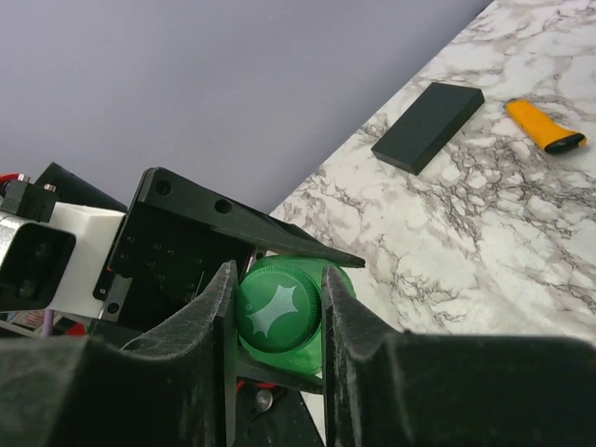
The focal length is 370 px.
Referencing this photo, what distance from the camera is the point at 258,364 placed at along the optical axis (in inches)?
6.96

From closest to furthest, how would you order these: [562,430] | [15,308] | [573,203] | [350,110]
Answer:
[562,430] → [15,308] → [573,203] → [350,110]

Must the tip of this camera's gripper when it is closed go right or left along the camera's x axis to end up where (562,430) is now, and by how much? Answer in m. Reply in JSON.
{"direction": "right", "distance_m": 0.027}

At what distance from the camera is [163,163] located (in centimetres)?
65.2

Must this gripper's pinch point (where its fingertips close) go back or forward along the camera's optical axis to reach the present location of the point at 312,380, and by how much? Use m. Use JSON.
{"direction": "forward", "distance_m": 0.028}

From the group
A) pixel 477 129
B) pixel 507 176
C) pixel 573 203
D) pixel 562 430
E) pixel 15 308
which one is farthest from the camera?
pixel 477 129

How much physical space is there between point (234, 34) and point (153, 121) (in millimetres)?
197

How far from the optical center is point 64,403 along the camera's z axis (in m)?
0.04

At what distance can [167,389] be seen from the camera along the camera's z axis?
6.0cm

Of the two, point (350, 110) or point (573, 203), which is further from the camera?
point (350, 110)

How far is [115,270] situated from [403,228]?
1.332 ft

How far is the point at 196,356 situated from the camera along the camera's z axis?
0.246 feet

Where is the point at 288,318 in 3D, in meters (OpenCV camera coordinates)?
(-0.004, 0.029, 0.117)

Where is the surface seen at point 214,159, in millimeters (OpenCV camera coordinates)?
(-162, -124, 684)

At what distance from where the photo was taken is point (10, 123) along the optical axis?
21.03 inches

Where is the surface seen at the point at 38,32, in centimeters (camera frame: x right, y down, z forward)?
(-36.1, -26.7, 49.7)

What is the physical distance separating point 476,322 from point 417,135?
0.30 metres

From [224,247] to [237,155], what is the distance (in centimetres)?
50.0

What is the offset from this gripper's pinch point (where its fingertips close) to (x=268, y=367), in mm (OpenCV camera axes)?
(-10, 49, 28)

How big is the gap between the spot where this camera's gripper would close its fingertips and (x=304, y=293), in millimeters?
31

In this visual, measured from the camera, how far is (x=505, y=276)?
0.40 meters

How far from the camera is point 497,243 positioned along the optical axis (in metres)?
0.42

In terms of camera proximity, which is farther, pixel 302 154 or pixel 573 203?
pixel 302 154

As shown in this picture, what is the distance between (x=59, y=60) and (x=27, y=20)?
54 millimetres

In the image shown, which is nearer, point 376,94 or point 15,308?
point 15,308

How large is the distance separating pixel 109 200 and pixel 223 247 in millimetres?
100

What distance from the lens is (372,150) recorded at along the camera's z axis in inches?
24.31
